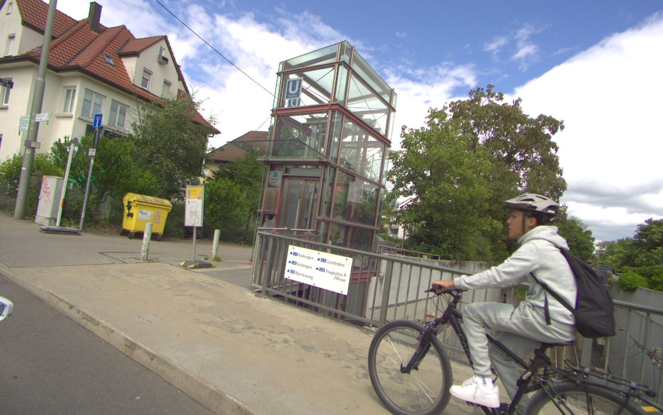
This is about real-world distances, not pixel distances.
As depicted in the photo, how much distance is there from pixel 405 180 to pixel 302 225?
13.0 metres

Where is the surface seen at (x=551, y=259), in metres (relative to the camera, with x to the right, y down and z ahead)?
(1.23, 0.23, 1.91)

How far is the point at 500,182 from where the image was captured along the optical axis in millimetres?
26934

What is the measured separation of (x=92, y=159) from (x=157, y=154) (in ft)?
10.2

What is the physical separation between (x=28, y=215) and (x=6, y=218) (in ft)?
2.62

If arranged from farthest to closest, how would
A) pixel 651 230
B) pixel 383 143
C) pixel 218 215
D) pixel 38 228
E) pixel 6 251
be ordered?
pixel 651 230 > pixel 218 215 > pixel 38 228 > pixel 383 143 > pixel 6 251

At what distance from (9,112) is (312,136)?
65.7 feet

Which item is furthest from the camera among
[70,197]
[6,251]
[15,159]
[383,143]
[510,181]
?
[510,181]

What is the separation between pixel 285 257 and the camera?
5366mm

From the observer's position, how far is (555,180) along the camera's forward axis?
26.7 m

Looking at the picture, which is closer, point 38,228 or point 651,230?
point 38,228

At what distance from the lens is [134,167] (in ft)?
42.2

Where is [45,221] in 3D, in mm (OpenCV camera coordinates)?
(-8791, 137, 10415)

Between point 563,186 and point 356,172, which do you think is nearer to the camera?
point 356,172

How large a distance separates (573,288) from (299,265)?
3770mm

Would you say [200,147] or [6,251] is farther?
[200,147]

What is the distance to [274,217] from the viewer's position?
867 centimetres

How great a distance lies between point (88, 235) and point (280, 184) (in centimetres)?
681

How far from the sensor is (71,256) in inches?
272

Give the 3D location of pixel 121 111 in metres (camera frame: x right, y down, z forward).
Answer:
(-13.85, -6.61, 22.32)

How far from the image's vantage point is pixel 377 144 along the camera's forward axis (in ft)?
32.5

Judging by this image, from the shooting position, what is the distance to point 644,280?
22.2 m

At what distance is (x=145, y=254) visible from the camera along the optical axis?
730 cm
